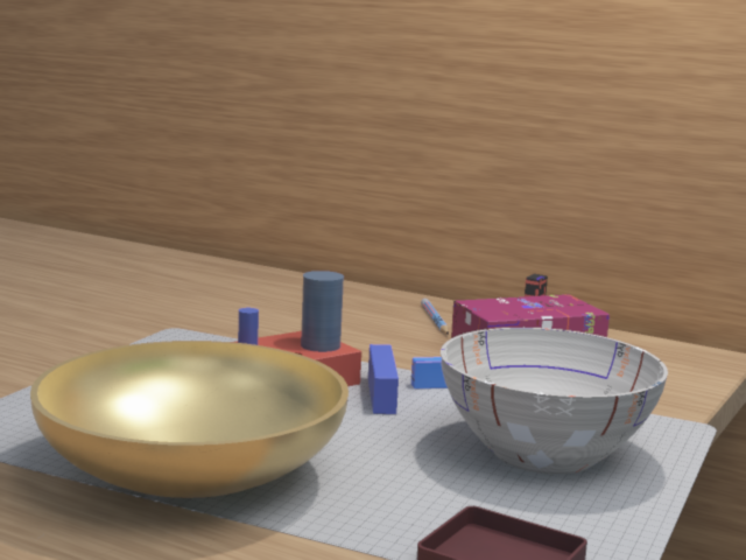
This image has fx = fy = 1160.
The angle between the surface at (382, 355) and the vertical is 90°.
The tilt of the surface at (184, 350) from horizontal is 83°.
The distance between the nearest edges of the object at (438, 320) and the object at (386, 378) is 134mm.
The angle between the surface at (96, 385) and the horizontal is 60°.
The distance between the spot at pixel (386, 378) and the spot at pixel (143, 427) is 178mm.
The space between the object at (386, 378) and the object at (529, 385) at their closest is 51mm.
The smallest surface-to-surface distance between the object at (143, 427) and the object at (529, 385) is 67mm.
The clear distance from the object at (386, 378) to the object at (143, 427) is 73mm.
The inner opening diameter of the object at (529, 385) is 143mm.
